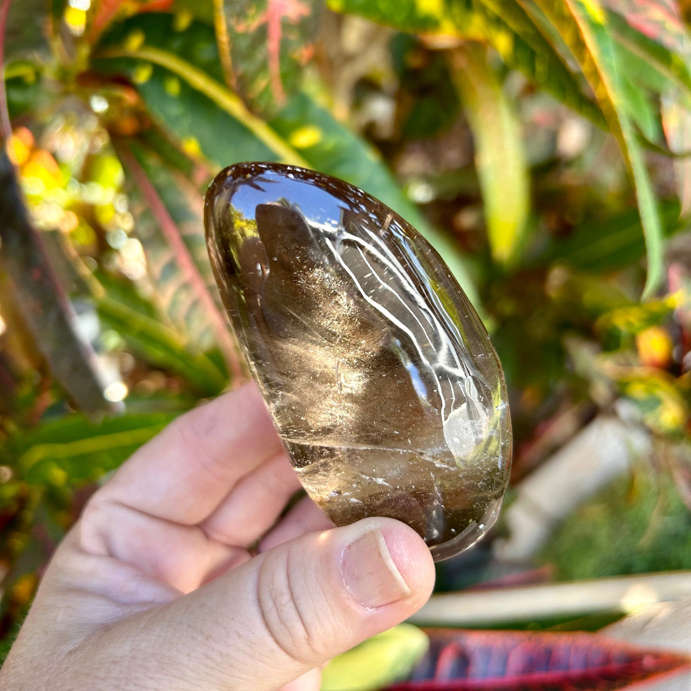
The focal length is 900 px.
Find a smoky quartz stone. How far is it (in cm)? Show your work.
Position in the image: (363, 354)
Edge pixels: (244, 163), (476, 539)
Apparent span = √((476 - 244)² + (539 - 163)²) = 442 px
Physical span ≈ 7.7 cm
Depth = focal length × physical span / apparent span = 900 × 7.7 / 442 = 15.7 cm
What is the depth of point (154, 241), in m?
0.22
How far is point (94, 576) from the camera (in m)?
0.17
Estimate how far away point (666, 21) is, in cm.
19.5
